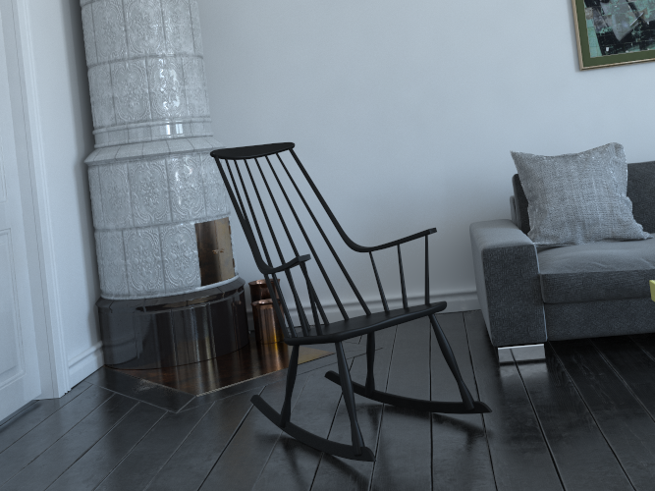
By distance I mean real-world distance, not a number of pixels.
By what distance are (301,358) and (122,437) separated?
107cm

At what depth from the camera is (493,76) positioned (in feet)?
15.1

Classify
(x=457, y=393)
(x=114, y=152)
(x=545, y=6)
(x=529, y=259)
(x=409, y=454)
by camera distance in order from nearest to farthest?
1. (x=409, y=454)
2. (x=457, y=393)
3. (x=529, y=259)
4. (x=114, y=152)
5. (x=545, y=6)

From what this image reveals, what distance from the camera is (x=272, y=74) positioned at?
4.72 m

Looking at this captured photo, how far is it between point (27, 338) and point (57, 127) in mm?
1013

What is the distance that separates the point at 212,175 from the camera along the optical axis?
436cm

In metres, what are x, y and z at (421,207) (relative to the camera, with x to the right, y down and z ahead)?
(0.51, -0.21, 4.73)

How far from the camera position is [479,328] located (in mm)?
4313

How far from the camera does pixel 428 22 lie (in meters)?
4.59

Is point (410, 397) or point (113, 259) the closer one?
point (410, 397)

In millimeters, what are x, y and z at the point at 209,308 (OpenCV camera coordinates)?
(-576, 303, 4314)

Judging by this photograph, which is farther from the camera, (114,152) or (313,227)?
(313,227)

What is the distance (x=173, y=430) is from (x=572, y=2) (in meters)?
2.96

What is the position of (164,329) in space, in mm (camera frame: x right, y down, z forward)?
(-781, 395, 4243)

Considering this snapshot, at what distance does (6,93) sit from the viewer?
12.4 feet

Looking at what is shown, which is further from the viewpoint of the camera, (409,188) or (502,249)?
(409,188)

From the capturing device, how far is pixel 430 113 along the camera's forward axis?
15.3 feet

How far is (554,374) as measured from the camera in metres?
3.40

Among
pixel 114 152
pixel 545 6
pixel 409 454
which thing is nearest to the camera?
pixel 409 454

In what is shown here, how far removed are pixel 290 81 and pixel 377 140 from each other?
58 centimetres

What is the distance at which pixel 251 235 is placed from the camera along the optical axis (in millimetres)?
3158

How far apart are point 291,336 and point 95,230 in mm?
1795

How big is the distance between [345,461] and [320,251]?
2143 millimetres
